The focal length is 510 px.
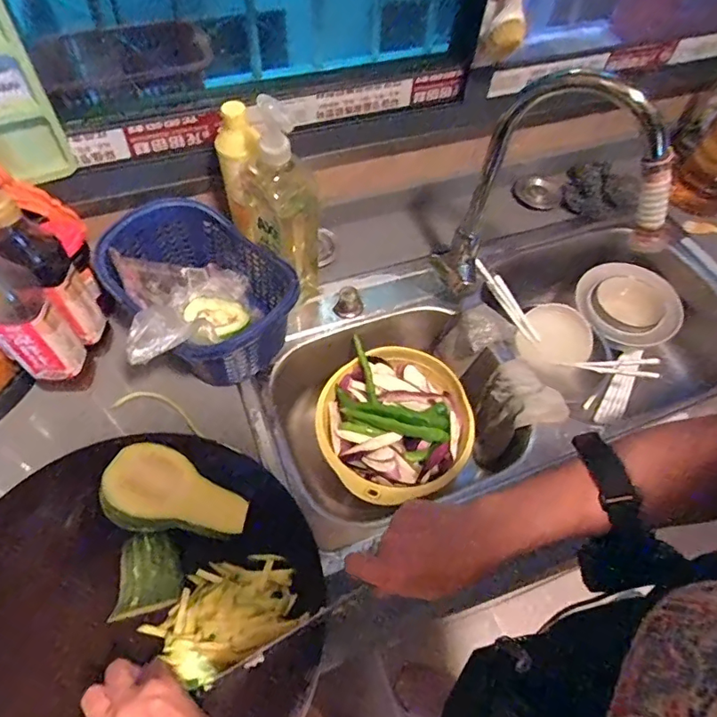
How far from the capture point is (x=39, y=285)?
55.1cm

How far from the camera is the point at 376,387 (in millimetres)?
781

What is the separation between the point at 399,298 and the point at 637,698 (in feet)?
2.001

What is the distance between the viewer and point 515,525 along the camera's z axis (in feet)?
1.289

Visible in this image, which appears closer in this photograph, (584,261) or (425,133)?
(425,133)

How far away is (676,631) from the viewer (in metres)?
0.254

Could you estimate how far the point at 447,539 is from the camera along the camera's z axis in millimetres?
406

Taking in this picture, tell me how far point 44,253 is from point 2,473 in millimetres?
418

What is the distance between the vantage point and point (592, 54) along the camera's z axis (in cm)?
73.7

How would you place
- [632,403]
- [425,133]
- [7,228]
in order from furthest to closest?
[632,403]
[425,133]
[7,228]

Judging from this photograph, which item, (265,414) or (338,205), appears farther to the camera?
(338,205)

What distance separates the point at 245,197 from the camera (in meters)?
0.631

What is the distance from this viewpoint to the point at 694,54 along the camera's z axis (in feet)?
2.750

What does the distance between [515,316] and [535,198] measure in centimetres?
20.4

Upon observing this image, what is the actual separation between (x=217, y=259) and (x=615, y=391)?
0.671m

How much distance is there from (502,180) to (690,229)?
0.326 m

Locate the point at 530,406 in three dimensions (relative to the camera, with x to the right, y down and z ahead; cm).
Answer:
(23.1, 6.5, 68.0)

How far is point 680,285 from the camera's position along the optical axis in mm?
838

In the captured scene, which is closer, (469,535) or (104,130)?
(469,535)

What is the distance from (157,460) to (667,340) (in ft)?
2.582

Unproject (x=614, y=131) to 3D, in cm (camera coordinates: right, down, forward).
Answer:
(42.9, -38.2, 85.2)

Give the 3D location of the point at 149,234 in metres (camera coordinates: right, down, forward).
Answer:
(-0.291, -0.173, 0.709)

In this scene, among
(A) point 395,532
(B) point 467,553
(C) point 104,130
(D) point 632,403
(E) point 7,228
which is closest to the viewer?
(B) point 467,553
